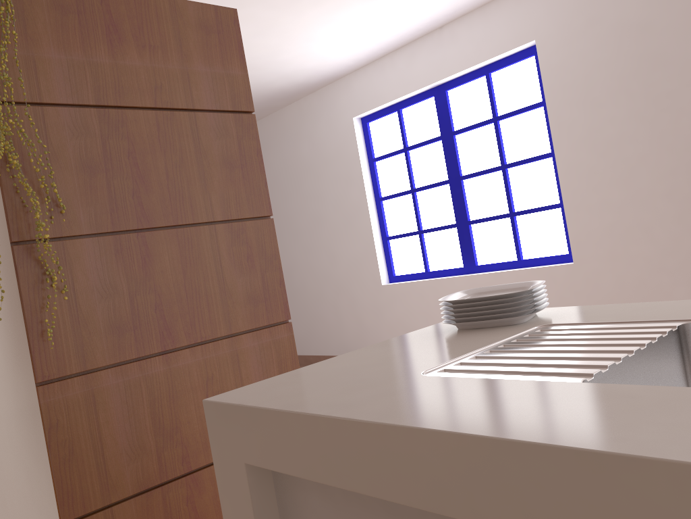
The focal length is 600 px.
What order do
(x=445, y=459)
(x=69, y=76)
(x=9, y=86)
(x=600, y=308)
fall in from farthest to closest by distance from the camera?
(x=69, y=76), (x=9, y=86), (x=600, y=308), (x=445, y=459)

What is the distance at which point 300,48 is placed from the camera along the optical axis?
422 cm

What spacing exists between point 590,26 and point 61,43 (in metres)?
2.95

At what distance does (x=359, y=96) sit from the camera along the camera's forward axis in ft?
16.3

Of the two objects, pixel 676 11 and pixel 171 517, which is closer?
pixel 171 517

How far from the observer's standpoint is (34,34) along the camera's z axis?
177 centimetres

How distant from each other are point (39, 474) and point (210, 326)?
667 mm

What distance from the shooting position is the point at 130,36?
6.47 ft

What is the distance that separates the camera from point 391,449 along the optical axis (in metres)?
0.72

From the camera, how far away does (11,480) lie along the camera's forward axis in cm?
208

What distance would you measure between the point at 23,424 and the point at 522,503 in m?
1.74

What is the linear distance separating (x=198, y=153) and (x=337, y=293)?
3.50 metres

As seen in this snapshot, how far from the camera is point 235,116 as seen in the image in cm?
221

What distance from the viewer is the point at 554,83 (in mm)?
3725

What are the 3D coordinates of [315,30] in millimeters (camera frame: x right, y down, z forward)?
(-197, -1502, 3925)

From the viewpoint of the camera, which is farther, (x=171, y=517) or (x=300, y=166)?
(x=300, y=166)

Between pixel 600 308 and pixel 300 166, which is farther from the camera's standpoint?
pixel 300 166

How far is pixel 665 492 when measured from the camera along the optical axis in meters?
0.49

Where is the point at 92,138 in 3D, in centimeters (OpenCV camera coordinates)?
(-78, -37, 185)

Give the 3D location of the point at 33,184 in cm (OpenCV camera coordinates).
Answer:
(-90, -22, 172)

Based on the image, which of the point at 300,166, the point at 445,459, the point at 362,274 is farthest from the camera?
the point at 300,166

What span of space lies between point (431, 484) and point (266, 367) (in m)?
1.55

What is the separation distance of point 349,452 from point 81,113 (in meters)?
1.51
